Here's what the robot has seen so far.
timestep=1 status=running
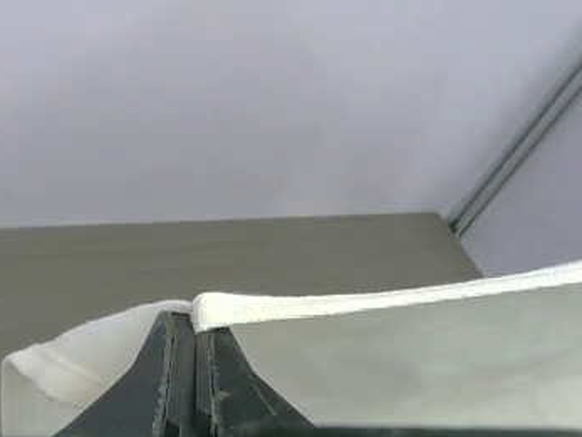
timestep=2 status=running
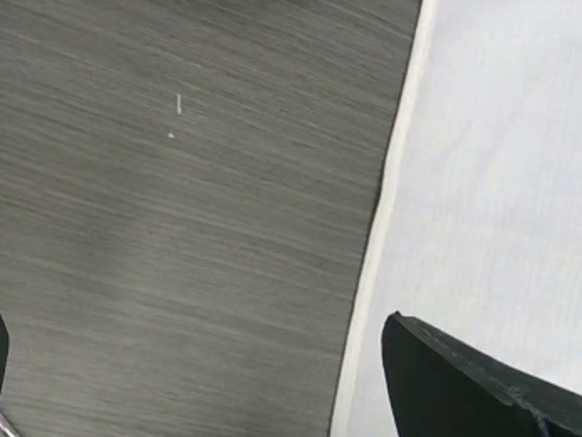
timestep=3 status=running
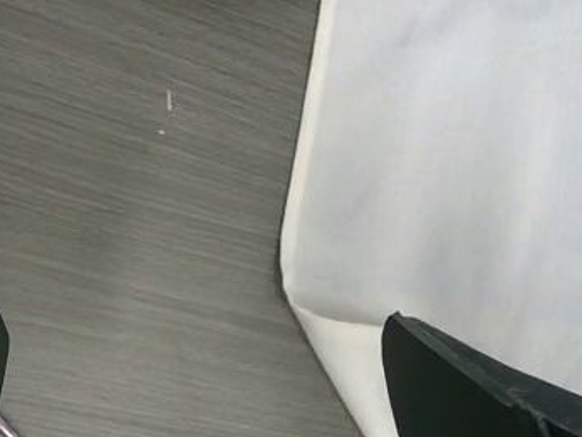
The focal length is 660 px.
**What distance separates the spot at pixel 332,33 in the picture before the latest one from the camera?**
39.0 cm

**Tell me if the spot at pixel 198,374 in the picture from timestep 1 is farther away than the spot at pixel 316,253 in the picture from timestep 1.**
no

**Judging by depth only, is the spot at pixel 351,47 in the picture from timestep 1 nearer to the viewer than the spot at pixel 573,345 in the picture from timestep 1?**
no

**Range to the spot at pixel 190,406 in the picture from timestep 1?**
8.9 cm

